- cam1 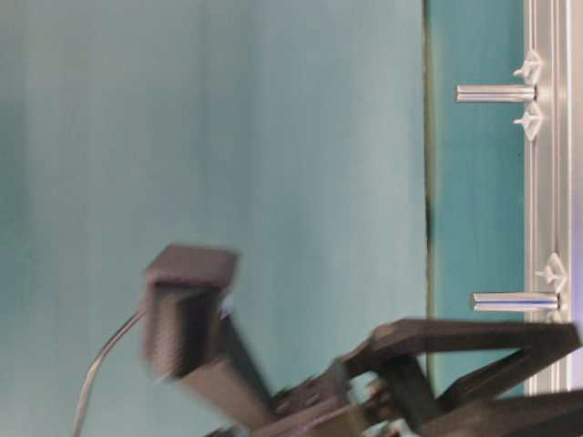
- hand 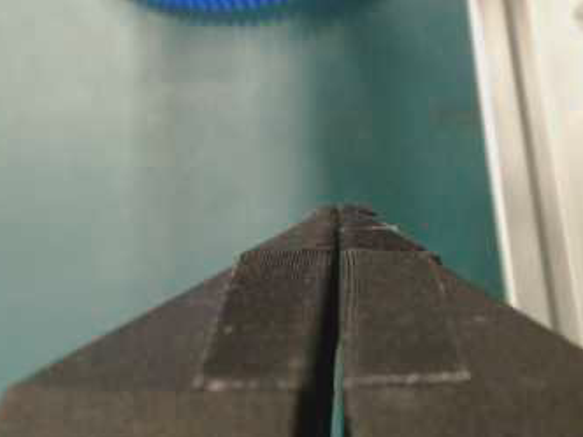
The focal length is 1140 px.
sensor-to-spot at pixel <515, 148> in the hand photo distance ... 363 mm
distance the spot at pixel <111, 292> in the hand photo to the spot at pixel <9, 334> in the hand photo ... 36 mm
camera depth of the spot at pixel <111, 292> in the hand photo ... 386 mm
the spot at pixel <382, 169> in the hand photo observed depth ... 384 mm
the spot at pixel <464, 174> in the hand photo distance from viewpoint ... 377 mm
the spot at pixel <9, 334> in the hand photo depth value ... 387 mm
